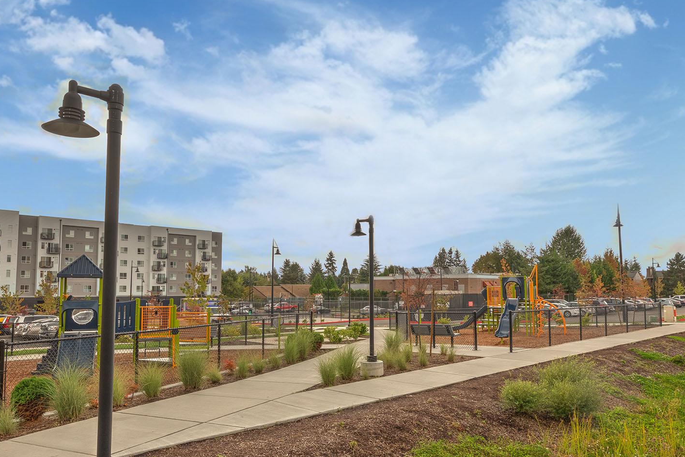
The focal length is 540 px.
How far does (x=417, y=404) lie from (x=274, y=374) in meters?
4.87

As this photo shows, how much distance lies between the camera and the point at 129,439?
723cm

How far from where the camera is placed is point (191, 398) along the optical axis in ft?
33.9

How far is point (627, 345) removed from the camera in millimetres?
20663

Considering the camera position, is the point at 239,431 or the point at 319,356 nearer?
the point at 239,431

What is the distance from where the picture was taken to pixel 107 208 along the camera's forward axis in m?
4.67

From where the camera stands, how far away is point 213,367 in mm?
12192

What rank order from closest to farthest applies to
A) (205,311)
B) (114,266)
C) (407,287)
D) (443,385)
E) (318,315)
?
(114,266) < (443,385) < (205,311) < (318,315) < (407,287)

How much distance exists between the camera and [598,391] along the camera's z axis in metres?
10.1

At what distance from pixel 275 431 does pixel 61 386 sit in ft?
12.4

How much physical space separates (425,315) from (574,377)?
20.4m

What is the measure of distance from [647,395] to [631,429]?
5050 mm

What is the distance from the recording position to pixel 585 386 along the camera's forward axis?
32.8 ft

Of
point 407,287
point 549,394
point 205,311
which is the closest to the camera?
point 549,394

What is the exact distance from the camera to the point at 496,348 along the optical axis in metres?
19.6

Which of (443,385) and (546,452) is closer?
(546,452)

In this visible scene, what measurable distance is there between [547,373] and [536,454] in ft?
12.8

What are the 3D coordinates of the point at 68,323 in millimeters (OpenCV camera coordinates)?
(-7701, 2732, 15134)

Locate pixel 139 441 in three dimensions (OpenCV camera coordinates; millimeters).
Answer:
(-2695, 2859, 7077)

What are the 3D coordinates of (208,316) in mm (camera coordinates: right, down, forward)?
(-5257, 3539, 21181)

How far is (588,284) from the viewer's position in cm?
7117

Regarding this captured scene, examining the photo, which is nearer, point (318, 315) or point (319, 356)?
point (319, 356)

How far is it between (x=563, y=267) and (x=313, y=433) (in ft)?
233
